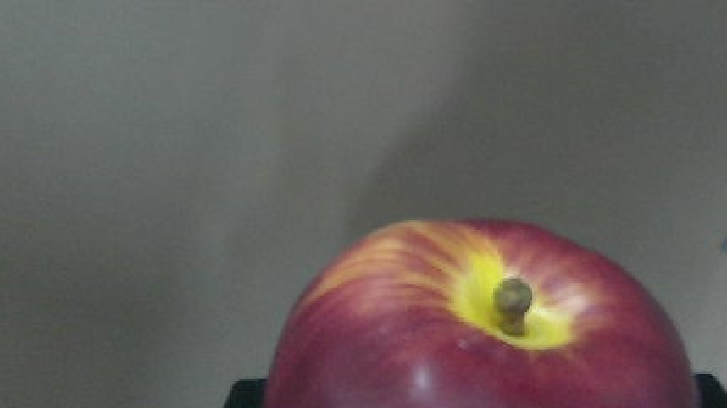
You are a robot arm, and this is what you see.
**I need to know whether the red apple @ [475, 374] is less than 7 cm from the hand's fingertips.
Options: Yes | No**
Yes

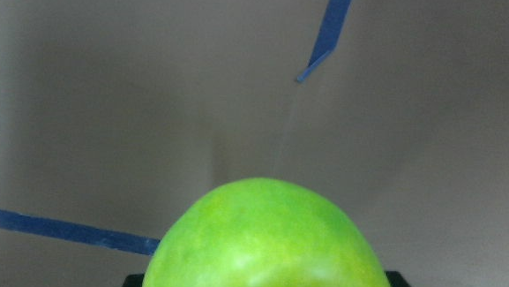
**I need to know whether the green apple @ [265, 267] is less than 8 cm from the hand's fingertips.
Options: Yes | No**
Yes

